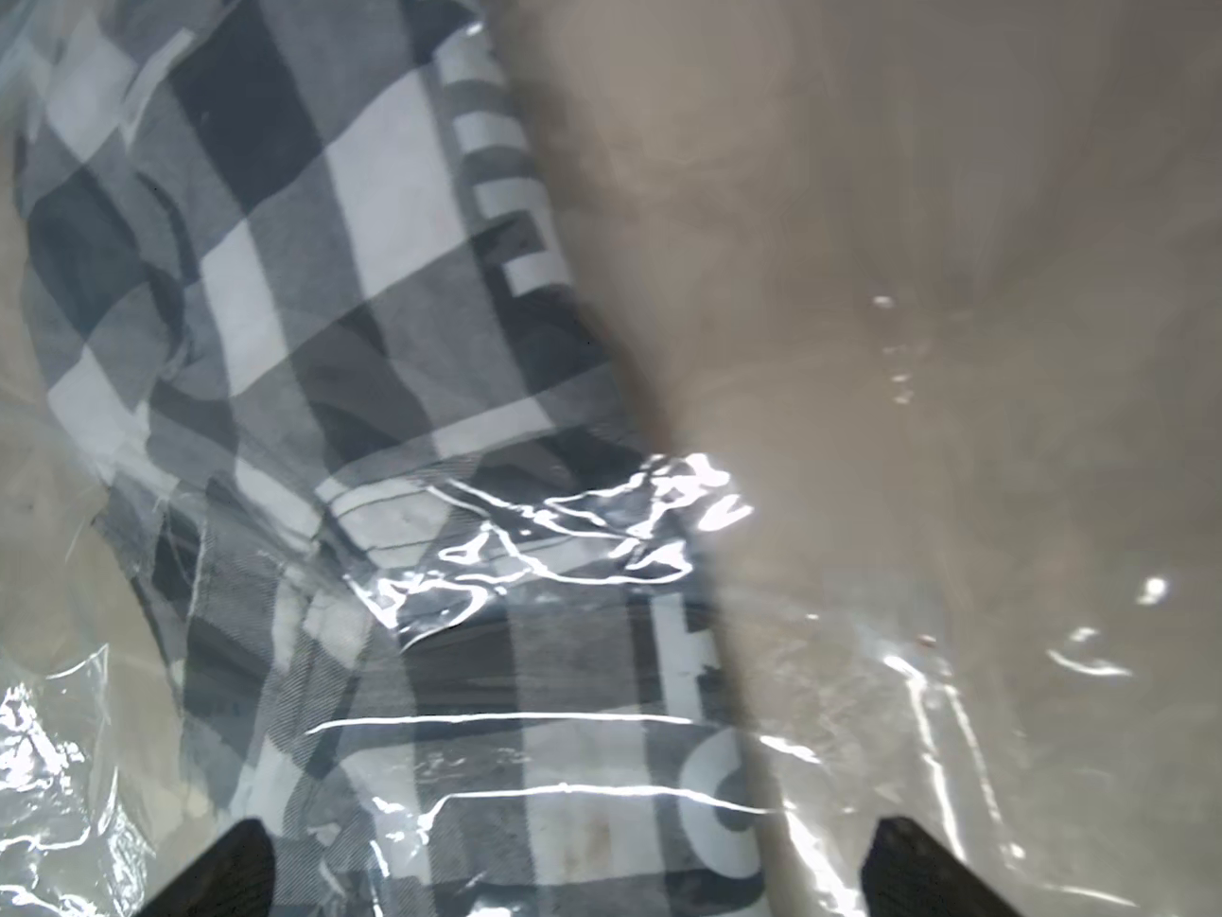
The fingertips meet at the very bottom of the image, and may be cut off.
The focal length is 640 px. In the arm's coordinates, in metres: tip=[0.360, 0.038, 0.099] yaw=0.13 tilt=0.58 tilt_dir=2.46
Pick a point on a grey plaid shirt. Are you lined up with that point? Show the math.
Grey plaid shirt: at (400, 526)
Spot straight below the gripper: (703, 694)
Offset right in the picture: about -0.090 m
Offset up in the picture: about 0.040 m
Picture right, in the arm's axes = (cos(yaw), sin(yaw)) = (cos(0.13), sin(0.13)) = (0.992, 0.130)
Picture up, in the arm's axes = (-sin(yaw), cos(yaw)) = (-0.130, 0.992)
Move = offset right * picture right + offset up * picture up = -0.090 * (0.992, 0.130) + 0.040 * (-0.130, 0.992) = (-0.094, 0.028) m
Goal = tip + move = (0.360, 0.038) + (-0.094, 0.028) = (0.266, 0.066) m
Length of the move = sqrt((-0.094)^2 + 0.028^2) = 0.098 m
Lined up (within 0.02 m)? 0.098 >= 0.02, so no
